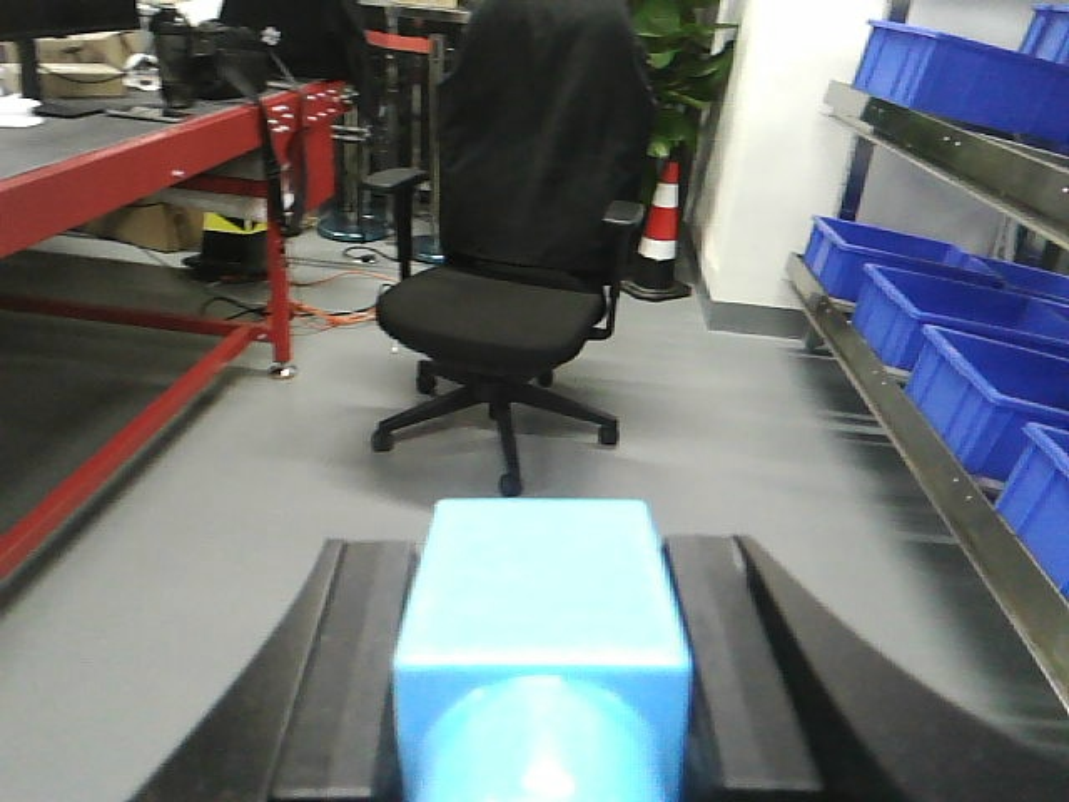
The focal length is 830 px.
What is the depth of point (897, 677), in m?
0.080
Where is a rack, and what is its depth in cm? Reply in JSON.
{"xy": [1023, 179], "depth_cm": 136.2}
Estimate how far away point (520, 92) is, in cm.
202.0
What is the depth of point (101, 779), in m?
1.198
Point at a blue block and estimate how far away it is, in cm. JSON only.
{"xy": [543, 655], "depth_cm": 8.1}
